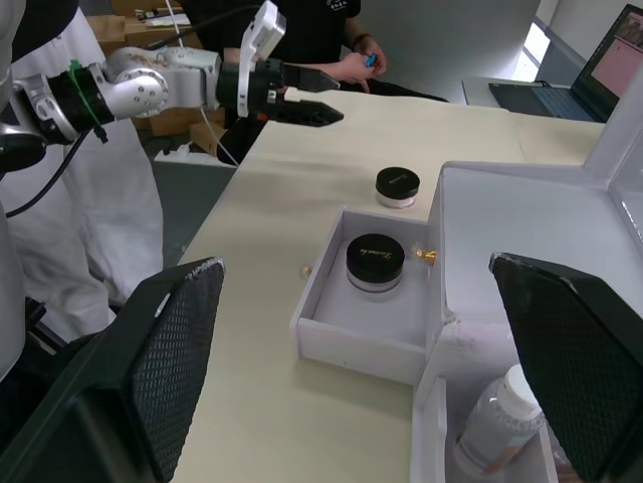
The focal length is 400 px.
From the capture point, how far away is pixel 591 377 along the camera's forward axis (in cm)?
6.8

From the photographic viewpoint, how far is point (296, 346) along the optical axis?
1.027 ft

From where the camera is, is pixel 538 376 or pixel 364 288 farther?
pixel 364 288

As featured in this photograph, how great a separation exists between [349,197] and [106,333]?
444 mm

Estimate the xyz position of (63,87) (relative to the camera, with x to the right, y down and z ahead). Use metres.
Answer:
(-0.237, -0.140, 0.359)

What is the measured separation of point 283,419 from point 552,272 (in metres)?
0.264

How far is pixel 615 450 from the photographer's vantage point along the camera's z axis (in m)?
0.063

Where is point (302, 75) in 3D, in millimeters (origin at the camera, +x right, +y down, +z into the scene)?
(-20, -182, 439)

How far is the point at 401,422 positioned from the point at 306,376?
8.1 cm

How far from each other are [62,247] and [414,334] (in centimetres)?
75.2

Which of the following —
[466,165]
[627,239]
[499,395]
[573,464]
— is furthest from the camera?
[466,165]

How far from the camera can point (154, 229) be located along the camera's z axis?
1061mm

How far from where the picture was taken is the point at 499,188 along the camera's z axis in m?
0.316

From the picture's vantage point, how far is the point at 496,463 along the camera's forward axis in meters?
0.233

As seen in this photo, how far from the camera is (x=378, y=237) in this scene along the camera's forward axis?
37.0 cm

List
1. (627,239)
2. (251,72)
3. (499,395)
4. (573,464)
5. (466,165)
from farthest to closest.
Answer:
(251,72), (466,165), (627,239), (499,395), (573,464)

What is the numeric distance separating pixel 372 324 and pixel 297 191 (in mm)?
214

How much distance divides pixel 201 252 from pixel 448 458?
0.297 m

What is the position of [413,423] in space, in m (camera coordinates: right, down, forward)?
(0.069, 0.137, 0.293)

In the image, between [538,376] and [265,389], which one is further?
[265,389]

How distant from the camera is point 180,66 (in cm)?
39.7

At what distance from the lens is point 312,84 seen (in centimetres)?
44.8

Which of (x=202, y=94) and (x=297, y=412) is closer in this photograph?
(x=297, y=412)
